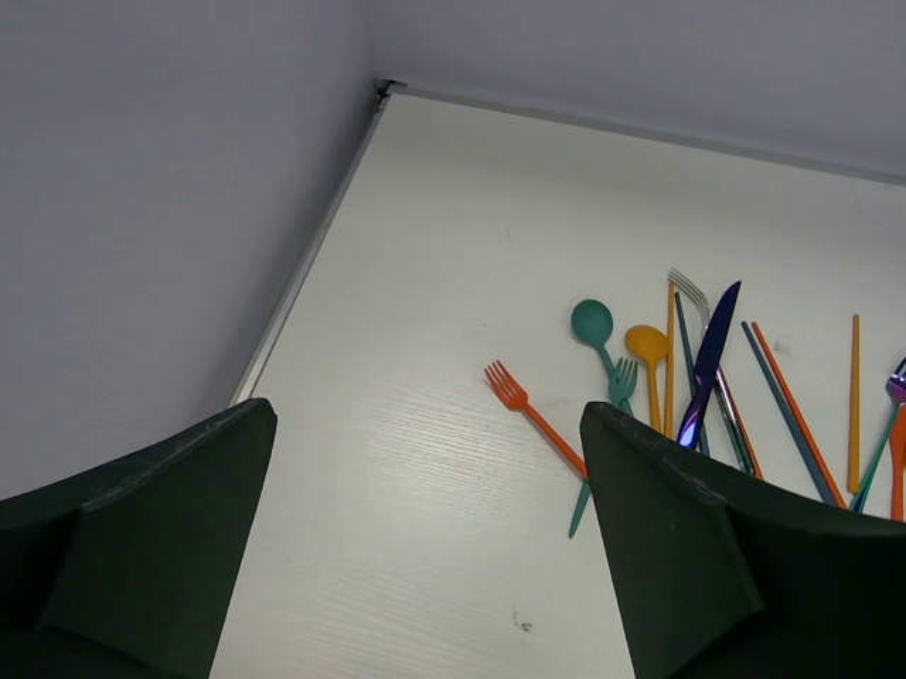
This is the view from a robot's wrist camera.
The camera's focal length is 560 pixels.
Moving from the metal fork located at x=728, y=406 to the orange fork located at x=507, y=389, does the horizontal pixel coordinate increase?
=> no
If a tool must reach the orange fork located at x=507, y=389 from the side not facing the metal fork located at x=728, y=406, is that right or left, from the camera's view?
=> left
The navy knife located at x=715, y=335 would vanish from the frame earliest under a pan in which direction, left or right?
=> left
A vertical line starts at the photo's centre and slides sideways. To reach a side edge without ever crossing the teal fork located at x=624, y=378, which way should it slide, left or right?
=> left
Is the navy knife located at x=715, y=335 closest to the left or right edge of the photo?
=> right
